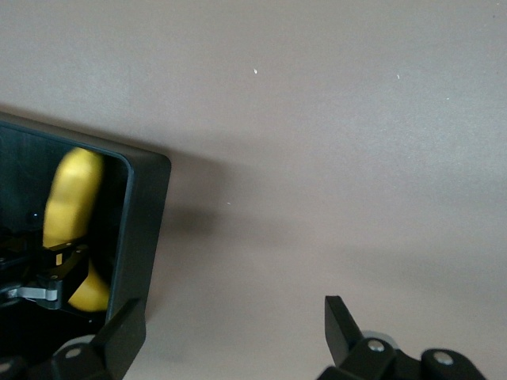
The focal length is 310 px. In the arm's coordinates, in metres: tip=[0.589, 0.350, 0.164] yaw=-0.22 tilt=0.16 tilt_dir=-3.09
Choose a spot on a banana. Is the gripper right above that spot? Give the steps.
Banana: pixel (71, 198)
Where the gripper would land: (267, 223)
Gap right in the image ≈ -0.188 m
Gap up in the image ≈ 0.033 m
Image right, in the arm's axes = (cos(yaw), sin(yaw)) = (cos(-0.22), sin(-0.22)) = (0.976, -0.218)
Image up, in the arm's axes = (-sin(yaw), cos(yaw)) = (0.218, 0.976)
Move = gap right · image right + gap up · image up = -0.188 · (0.976, -0.218) + 0.033 · (0.218, 0.976) = (-0.176, 0.073) m
Goal = tip + move = (0.589, 0.350) + (-0.176, 0.073) = (0.413, 0.423) m
Distance to move = √((-0.176)² + 0.073²) = 0.191 m
Lined up (within 0.02 m)? 0.191 ≥ 0.02, so no
